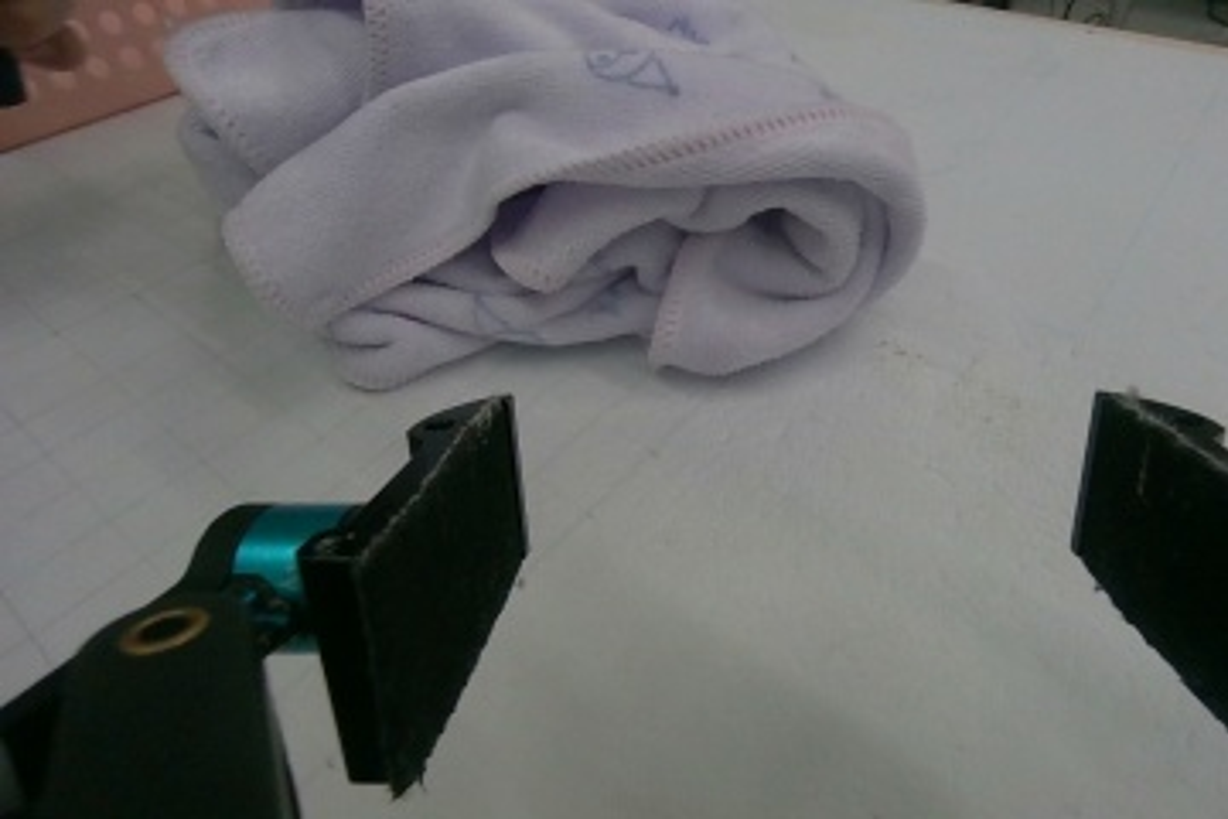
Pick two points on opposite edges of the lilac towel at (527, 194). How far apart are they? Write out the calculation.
True size ≈ 19.4 cm
Edges: (213, 194), (919, 194)
Size in pixels = 919 − 213 = 706 px
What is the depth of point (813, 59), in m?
0.376
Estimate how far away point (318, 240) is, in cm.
18.2
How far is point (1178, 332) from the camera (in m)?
0.218
